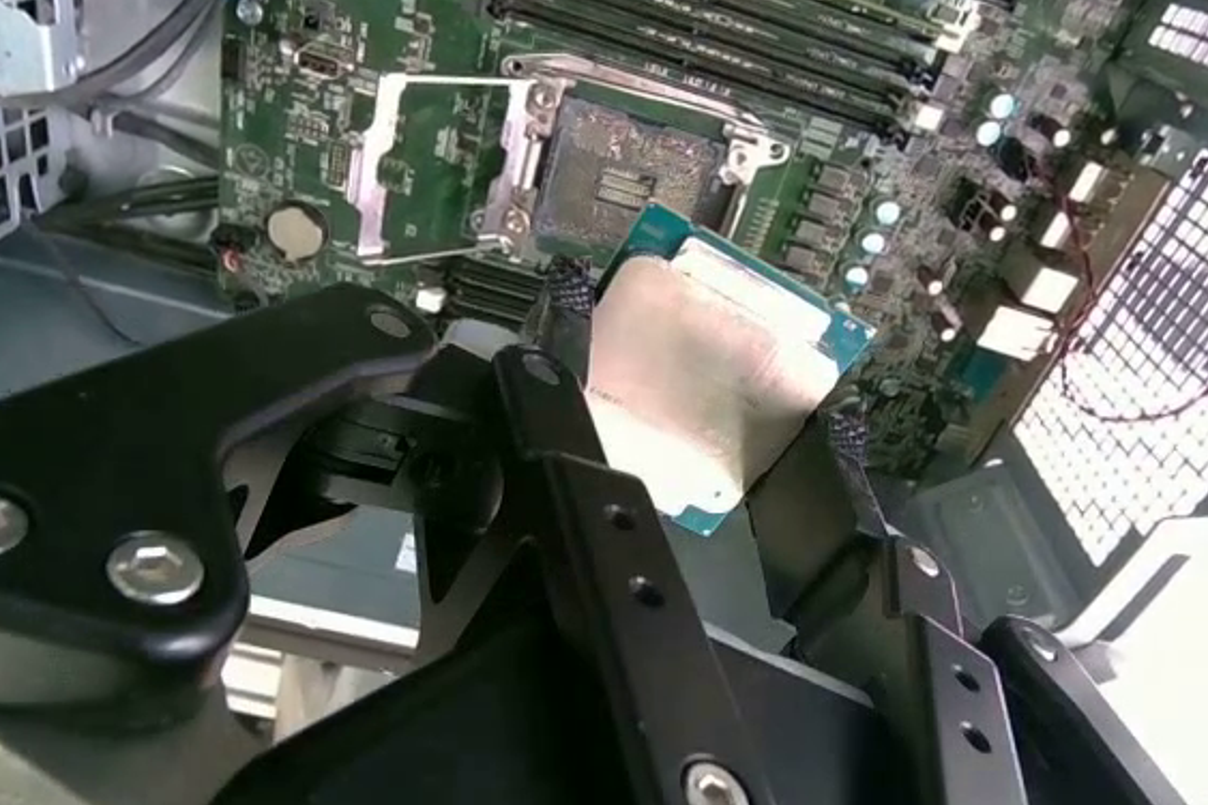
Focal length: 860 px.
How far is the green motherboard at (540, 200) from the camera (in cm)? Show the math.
Real size ≈ 29.8 cm
Opposite edges: (224, 200), (1043, 200)
Apparent size = 1043 − 224 = 819 px
Distance = focal length × real size / apparent size = 860 × 29.8 / 819 = 31.3 cm
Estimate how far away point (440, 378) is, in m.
0.109
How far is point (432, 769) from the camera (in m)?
0.061
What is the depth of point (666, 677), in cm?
7.0
